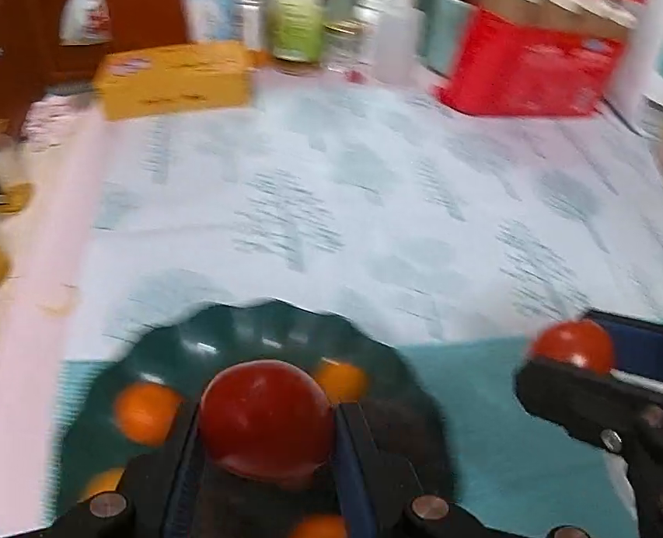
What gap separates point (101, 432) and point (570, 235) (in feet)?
1.487

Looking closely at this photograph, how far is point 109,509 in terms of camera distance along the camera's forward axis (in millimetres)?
68

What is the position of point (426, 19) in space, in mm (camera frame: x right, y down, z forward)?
(151, -369, 632)

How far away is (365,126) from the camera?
531 millimetres

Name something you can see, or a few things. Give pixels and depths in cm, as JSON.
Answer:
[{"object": "green plate", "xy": [93, 431], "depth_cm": 25.3}]

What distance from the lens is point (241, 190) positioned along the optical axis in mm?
438

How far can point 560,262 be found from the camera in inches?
16.58

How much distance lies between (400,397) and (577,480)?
0.150 metres

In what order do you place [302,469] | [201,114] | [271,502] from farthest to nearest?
[201,114] > [271,502] > [302,469]

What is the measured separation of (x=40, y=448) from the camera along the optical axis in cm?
25.8

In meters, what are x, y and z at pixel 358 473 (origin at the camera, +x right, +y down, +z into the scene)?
(0.006, 0.040, 0.088)

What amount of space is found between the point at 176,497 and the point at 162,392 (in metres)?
0.203

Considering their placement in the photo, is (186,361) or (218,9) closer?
(186,361)

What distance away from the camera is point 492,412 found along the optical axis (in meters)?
0.315

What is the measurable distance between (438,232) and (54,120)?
1.883 m

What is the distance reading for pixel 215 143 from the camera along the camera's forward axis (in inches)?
19.09

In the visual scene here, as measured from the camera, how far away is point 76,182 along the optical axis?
43.1cm

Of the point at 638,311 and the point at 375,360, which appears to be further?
the point at 638,311
